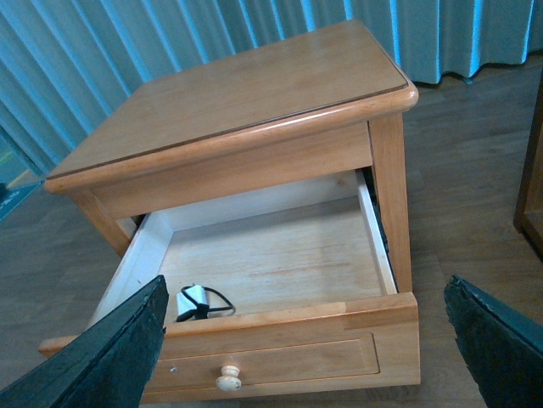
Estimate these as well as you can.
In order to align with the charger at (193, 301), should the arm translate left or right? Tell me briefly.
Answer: My answer: left.
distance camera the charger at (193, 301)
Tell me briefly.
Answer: The camera is 0.42m from the charger at (193, 301).
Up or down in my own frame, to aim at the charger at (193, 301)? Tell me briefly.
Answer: Down, in its own frame.
